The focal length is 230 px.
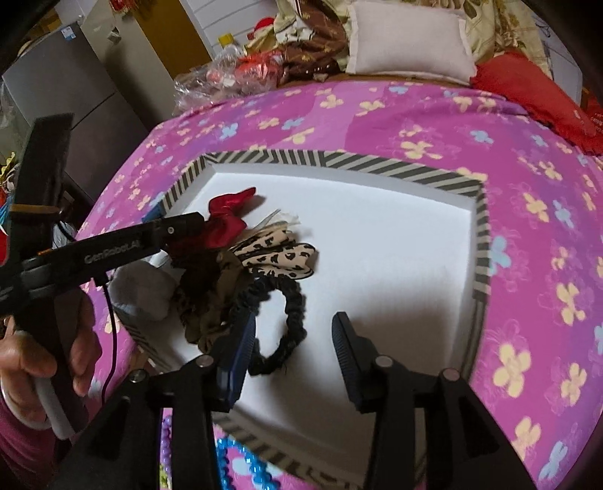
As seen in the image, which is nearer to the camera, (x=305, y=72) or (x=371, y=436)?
(x=371, y=436)

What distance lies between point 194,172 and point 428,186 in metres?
0.280

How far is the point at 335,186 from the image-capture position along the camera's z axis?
8.61 inches

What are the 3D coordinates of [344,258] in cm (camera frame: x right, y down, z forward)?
(4.1, 0.0, 17.6)

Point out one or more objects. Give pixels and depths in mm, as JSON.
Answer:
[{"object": "olive scrunchie", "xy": [211, 302], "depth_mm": 164}, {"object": "black scrunchie", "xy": [291, 324], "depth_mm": 152}]

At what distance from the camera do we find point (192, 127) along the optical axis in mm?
528

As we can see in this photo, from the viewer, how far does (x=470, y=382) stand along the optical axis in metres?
0.076

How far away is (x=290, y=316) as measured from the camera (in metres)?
0.155

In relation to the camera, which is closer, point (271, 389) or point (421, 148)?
point (271, 389)

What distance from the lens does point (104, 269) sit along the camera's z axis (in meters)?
0.088

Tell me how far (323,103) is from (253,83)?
398 mm

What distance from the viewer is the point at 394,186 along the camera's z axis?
0.615 feet

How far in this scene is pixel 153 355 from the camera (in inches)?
5.97

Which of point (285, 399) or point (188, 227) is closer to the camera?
point (285, 399)

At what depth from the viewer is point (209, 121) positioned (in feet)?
1.641

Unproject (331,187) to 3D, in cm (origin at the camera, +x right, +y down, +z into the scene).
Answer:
(4.0, -7.0, 22.0)

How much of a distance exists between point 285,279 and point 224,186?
0.178 metres

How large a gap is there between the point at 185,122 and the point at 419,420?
82.3 centimetres
